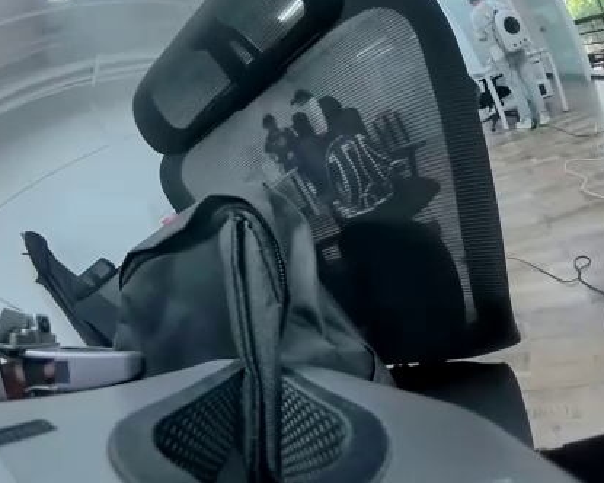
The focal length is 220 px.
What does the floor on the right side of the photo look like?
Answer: Light wood planks
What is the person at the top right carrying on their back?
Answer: A white backpack
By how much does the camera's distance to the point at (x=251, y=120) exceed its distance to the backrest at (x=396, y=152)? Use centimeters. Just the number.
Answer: 5.6
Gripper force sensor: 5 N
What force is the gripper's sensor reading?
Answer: 5 N
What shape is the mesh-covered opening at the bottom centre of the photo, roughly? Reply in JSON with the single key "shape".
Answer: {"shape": "oval"}
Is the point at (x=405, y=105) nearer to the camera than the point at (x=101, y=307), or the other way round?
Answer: point at (x=405, y=105)
